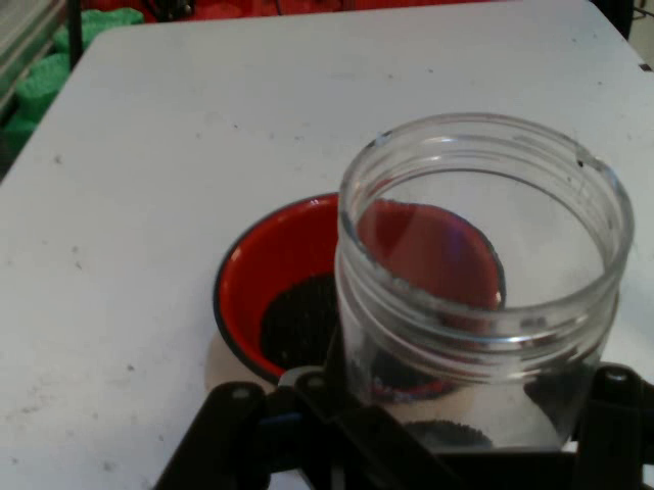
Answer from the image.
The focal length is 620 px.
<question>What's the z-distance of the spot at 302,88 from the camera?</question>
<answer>0.628 m.</answer>
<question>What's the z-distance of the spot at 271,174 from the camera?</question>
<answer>0.520 m.</answer>
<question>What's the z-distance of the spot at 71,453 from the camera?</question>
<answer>0.337 m.</answer>
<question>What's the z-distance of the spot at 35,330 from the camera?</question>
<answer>0.406 m.</answer>
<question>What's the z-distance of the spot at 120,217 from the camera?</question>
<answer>0.489 m.</answer>
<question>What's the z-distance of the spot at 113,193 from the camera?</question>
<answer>0.514 m.</answer>
